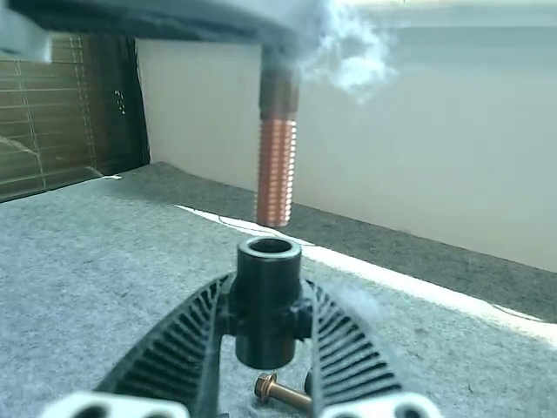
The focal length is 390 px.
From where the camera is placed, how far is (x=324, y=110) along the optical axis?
533mm

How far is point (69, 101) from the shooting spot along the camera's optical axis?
0.676 metres

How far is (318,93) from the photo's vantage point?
52.9 centimetres

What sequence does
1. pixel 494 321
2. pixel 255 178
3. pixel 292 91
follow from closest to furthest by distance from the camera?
1. pixel 292 91
2. pixel 494 321
3. pixel 255 178

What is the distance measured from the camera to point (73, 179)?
2.355 ft

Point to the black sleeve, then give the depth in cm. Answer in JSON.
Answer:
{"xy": [267, 300], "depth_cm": 11.0}

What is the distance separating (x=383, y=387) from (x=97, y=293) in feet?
1.222

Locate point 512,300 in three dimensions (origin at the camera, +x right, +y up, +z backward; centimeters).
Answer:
(21.5, -8.7, -37.8)

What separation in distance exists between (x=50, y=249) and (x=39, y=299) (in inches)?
4.22

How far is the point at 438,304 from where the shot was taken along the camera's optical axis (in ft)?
1.219

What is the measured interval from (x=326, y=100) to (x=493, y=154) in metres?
0.215

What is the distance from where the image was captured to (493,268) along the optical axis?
429 mm

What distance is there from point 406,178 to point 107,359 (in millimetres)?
378

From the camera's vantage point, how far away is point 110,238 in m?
0.495

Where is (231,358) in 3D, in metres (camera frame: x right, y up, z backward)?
(-0.045, -0.116, -0.307)

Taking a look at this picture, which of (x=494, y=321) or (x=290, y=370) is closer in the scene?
(x=290, y=370)

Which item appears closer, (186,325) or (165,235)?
(186,325)

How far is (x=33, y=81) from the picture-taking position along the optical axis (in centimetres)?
62.6
